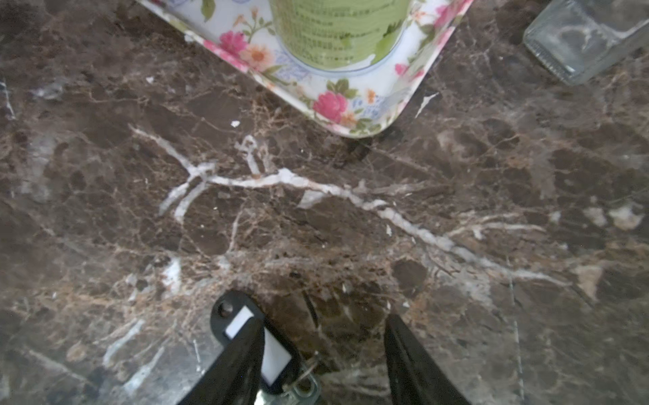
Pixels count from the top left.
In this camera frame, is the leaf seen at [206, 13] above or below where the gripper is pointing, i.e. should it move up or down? In the picture, up.
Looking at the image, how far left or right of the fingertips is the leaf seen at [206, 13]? Approximately 6.4 cm left.
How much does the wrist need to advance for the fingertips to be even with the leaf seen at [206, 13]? 9.7 cm forward.
